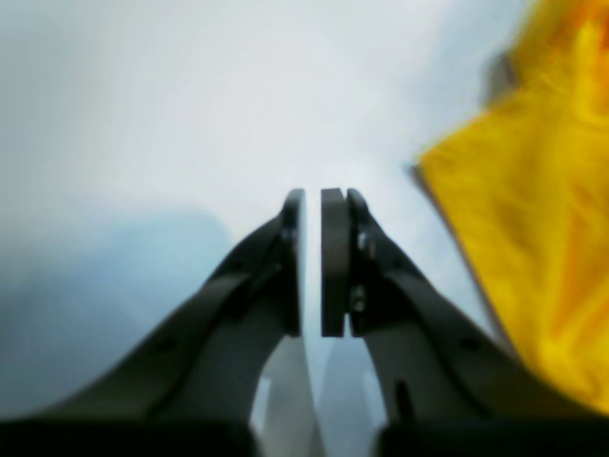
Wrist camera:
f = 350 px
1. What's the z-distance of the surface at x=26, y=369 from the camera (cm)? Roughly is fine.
17
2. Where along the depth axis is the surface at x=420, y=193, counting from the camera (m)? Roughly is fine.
0.19
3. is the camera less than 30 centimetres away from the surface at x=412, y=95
Yes
